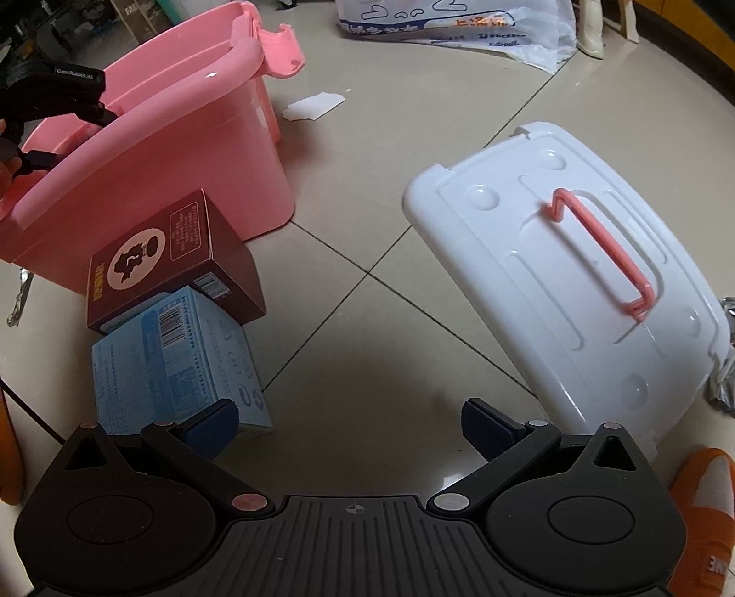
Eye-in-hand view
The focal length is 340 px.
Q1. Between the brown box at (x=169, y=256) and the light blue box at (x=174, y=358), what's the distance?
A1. about 2.4in

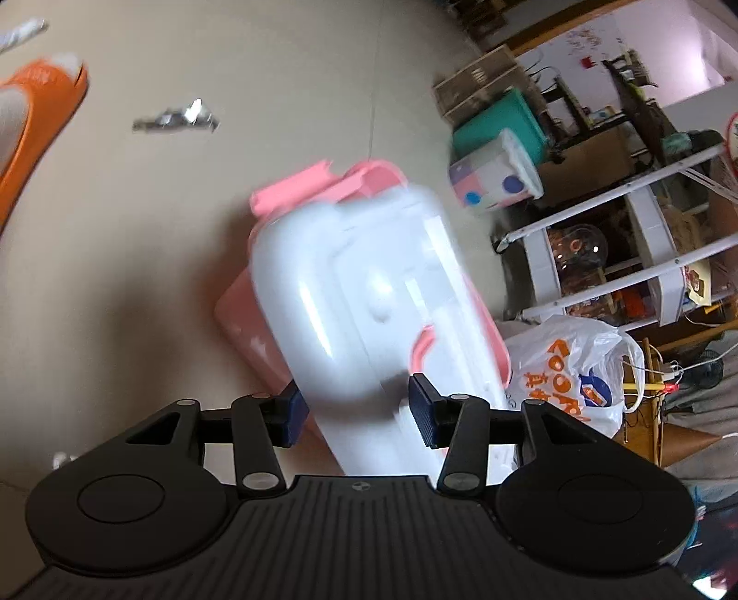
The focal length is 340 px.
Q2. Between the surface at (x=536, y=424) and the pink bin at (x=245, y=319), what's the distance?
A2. about 9.2in

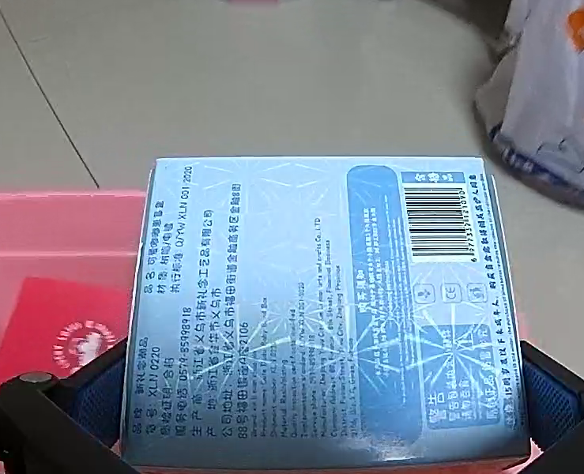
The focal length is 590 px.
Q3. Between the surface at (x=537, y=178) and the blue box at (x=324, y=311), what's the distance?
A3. about 16.2in

